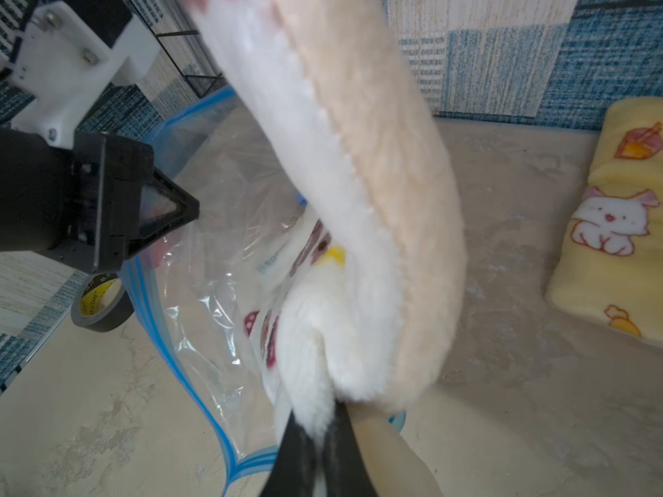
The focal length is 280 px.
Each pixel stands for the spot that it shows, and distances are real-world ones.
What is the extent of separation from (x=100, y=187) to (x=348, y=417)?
151 millimetres

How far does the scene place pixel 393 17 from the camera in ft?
1.316

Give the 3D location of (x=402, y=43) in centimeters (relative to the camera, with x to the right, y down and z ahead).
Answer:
(10.5, -28.6, 42.3)

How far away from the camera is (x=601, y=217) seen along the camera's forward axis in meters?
0.277

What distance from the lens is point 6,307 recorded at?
17.90 inches

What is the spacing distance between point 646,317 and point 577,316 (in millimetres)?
41

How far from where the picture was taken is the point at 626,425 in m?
0.233

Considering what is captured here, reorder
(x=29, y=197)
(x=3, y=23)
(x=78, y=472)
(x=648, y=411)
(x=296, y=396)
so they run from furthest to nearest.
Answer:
(x=3, y=23) → (x=78, y=472) → (x=648, y=411) → (x=29, y=197) → (x=296, y=396)

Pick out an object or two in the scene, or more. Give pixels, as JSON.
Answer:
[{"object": "blanket", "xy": [354, 172]}]

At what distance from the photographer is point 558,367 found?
26.1cm

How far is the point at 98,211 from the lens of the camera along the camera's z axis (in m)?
0.133

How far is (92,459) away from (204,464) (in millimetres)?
160

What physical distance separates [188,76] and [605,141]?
0.708 m

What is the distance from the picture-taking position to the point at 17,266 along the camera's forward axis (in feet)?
1.478

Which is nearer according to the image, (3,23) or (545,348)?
(545,348)

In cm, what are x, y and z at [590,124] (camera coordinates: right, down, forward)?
(34.8, -15.6, 39.4)

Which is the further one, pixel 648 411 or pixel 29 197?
pixel 648 411

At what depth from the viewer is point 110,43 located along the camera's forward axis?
15.1 cm
